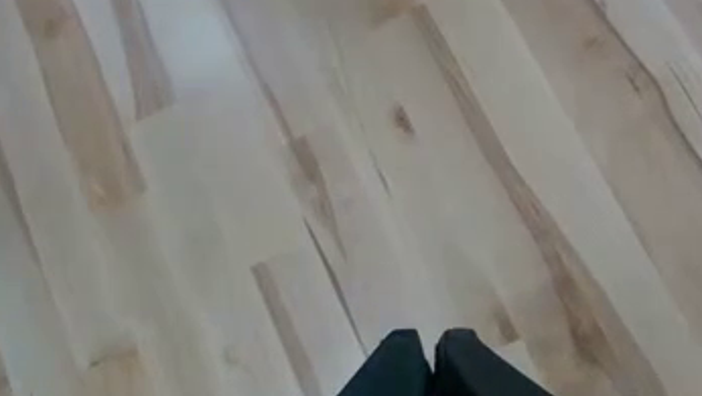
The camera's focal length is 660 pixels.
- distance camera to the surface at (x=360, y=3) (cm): 45.5
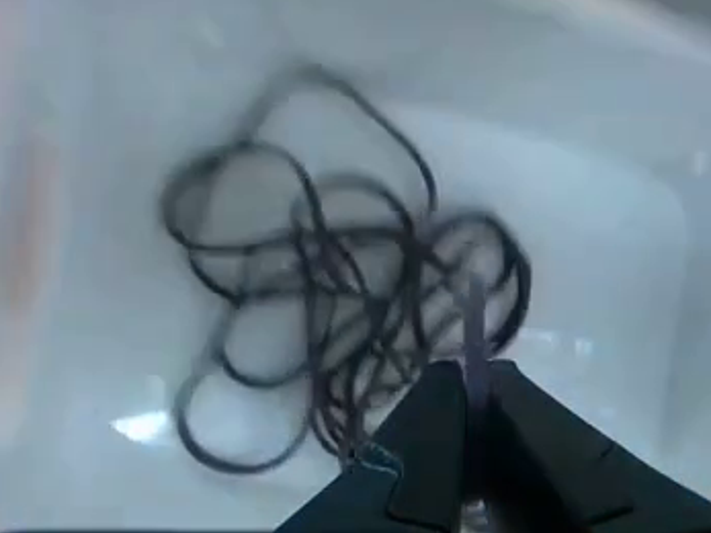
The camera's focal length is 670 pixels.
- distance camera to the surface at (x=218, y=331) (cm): 18.5
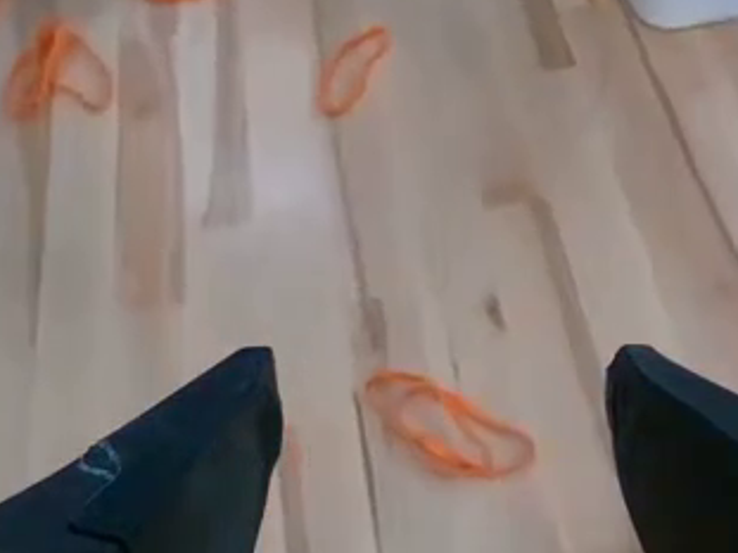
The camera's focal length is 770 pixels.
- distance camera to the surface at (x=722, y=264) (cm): 43.2
